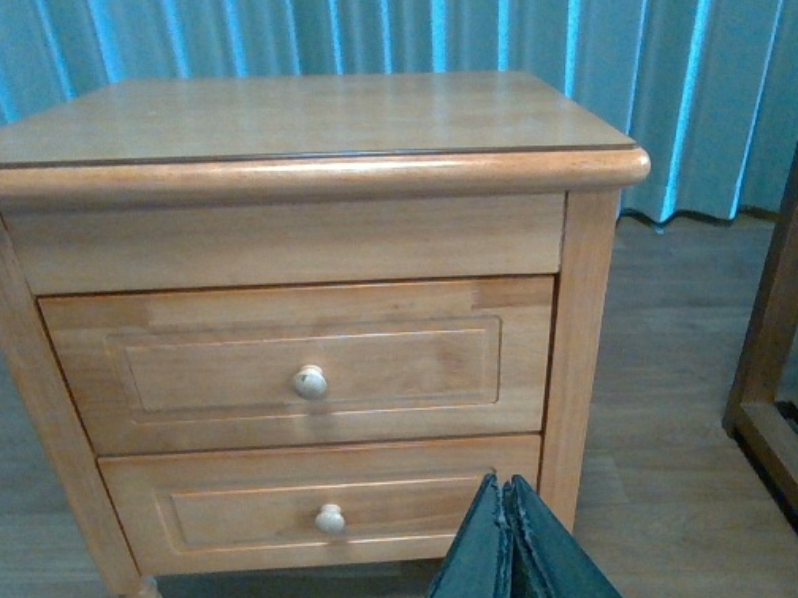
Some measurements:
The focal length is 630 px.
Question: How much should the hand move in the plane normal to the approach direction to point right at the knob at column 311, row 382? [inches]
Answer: Go 4.0 in left and 7.4 in down.

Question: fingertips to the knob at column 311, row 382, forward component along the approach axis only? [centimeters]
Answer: 31.6 cm from the fingertips.

